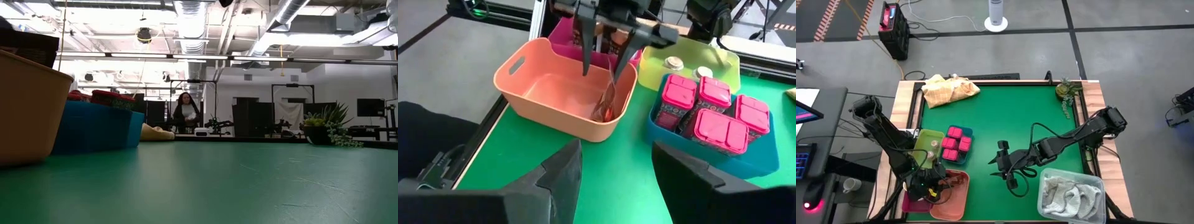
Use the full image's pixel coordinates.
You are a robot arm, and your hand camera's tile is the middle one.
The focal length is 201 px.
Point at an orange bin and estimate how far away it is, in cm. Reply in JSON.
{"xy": [532, 102], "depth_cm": 28.6}
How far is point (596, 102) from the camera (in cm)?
37.9
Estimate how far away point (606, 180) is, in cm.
30.1
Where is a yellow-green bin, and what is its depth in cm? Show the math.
Position in the image: (728, 59)
Edge pixels: (639, 63), (739, 66)
Apparent size = sqrt((739 - 639)^2 + (66 - 63)^2) = 100 px
True size ≈ 20.0 cm
Depth = focal length * true size / apparent size = 201 * 20.0 / 100 = 40.2 cm
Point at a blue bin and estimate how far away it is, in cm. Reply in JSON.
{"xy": [765, 163], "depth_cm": 28.1}
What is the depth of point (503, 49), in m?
1.667
